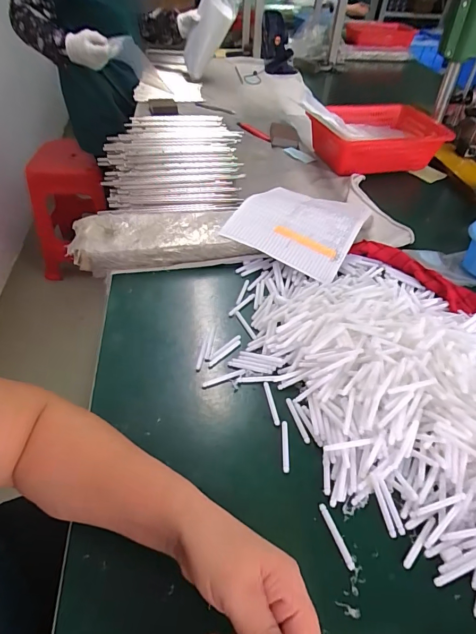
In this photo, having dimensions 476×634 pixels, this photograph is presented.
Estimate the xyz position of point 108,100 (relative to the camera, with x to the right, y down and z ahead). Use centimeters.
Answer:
(-39.1, -65.5, 114.1)

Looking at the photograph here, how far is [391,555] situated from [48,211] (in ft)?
4.986

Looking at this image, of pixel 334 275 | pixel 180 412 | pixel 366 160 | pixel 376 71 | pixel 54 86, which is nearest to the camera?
pixel 180 412

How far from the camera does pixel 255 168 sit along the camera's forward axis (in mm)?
868

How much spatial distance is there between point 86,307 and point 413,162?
1.361 m

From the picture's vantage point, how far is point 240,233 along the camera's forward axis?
64.0cm

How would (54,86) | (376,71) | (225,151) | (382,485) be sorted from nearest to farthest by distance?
(382,485) → (225,151) → (54,86) → (376,71)

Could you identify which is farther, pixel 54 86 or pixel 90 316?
pixel 90 316

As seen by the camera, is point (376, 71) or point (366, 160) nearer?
point (366, 160)

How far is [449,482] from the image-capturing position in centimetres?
39.4

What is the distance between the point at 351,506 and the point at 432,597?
9.4cm

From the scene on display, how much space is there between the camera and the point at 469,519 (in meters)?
0.371

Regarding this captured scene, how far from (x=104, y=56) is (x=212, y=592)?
1032mm

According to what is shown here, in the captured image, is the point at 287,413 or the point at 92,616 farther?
the point at 287,413

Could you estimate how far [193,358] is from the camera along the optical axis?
1.649 ft

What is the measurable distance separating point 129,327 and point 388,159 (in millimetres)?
718

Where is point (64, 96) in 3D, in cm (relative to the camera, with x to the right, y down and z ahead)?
(-54.3, -69.2, 118.2)

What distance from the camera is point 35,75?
46.55 inches

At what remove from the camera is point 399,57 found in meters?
1.695

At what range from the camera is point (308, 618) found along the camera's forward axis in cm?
24.4

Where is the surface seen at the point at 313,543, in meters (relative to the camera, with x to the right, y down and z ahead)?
(0.072, 0.215, 0.357)

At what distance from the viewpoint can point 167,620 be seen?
31.6 cm

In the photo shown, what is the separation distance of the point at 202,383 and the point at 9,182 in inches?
52.78
